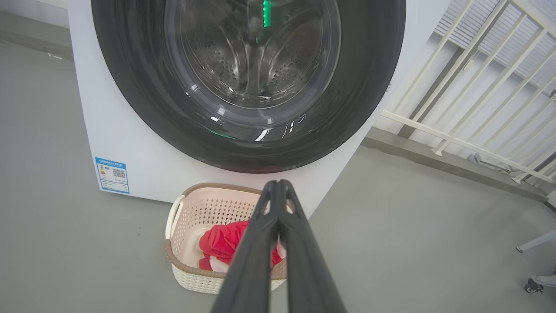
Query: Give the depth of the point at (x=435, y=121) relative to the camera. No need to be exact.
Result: Approx. 144 cm.
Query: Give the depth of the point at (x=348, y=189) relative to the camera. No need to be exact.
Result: Approx. 101 cm.
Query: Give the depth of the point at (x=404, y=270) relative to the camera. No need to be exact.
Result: Approx. 77 cm.
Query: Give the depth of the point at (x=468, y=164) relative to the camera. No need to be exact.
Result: Approx. 158 cm.
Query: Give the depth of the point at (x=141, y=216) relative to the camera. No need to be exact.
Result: Approx. 52 cm.
